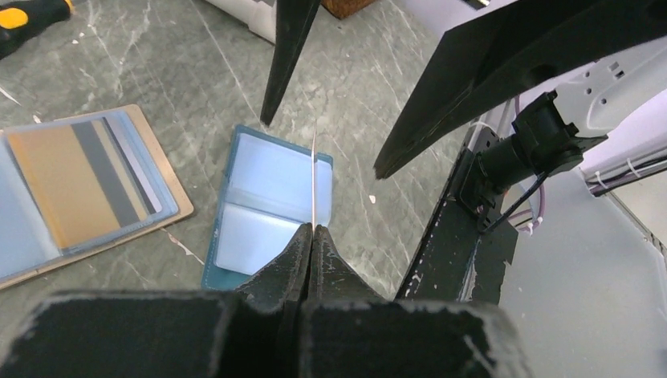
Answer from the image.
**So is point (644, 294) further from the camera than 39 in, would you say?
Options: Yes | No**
No

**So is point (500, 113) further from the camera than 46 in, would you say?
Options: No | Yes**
No

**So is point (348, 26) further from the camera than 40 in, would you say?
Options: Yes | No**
No

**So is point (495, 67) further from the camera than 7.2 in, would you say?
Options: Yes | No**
No

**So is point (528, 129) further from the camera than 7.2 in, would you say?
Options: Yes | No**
Yes

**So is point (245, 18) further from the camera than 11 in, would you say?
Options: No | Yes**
Yes

